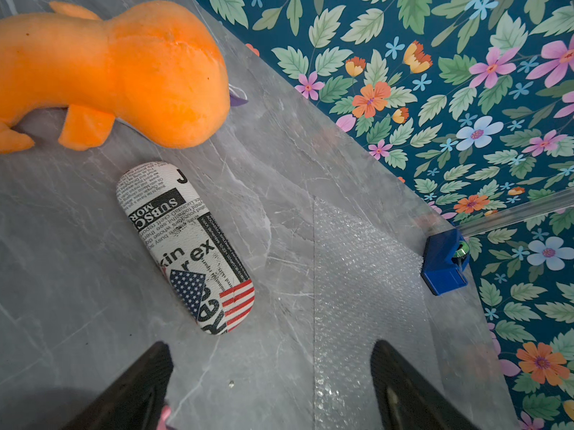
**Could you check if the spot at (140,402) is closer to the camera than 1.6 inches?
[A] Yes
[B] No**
[B]

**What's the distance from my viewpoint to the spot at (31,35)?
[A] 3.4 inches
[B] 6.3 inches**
[B]

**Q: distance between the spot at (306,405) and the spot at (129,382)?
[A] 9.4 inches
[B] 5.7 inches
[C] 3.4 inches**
[A]

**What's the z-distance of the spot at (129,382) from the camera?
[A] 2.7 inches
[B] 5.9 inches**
[A]

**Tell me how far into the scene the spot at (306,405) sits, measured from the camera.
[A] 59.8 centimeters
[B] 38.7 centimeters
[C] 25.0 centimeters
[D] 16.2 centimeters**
[C]

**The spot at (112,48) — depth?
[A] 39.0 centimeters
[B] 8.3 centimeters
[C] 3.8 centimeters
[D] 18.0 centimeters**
[D]

